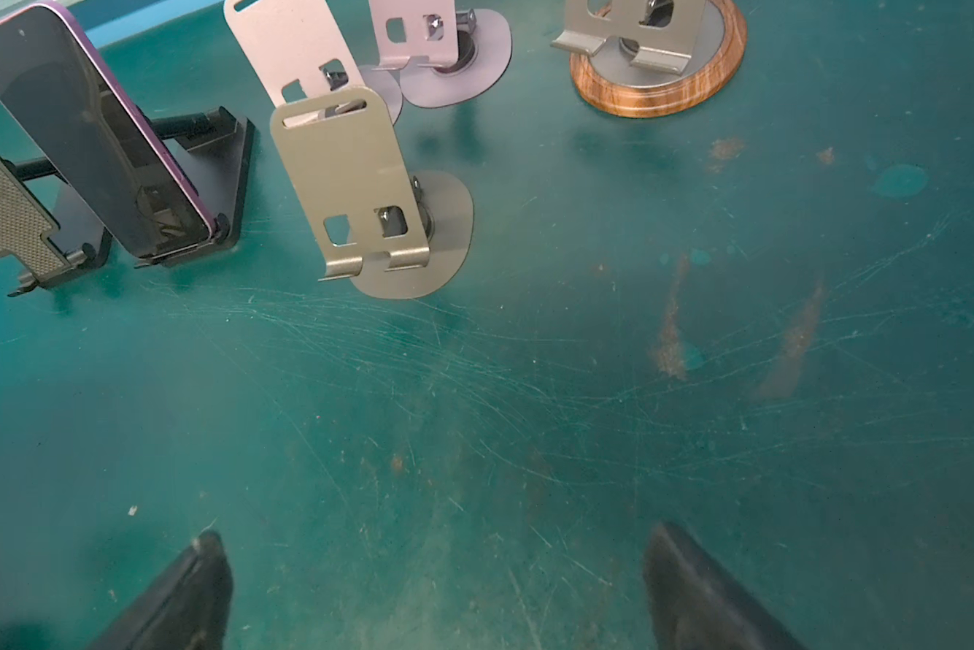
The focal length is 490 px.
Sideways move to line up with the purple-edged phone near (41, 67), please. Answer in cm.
Just about 20.8 cm to the left.

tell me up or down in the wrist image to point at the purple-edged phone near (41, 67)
Up from the camera's view.

